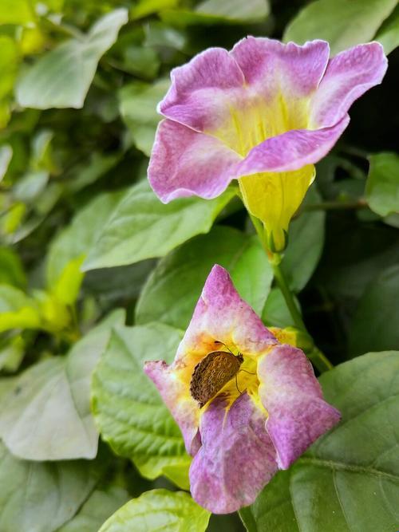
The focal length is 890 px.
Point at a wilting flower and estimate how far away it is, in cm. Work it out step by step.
Position in the image: (243, 402)
Endpoints: (217, 266), (253, 500)
Size in the image = √((253 - 217)² + (500 - 266)²) = 237 px
Actual size ≈ 4.6 cm
Depth = focal length · actual size / size in the image = 890 · 4.6 / 237 = 17.3 cm
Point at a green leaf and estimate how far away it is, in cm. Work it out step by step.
Position in the image: (138, 403)
Endpoints: (124, 328), (154, 478)
Size in the image = √((154 - 124)² + (478 - 328)²) = 153 px
Actual size ≈ 3.7 cm
Depth = focal length · actual size / size in the image = 890 · 3.7 / 153 = 21.5 cm
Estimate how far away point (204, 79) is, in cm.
19.1
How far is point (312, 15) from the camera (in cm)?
24.3
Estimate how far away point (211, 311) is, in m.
0.177
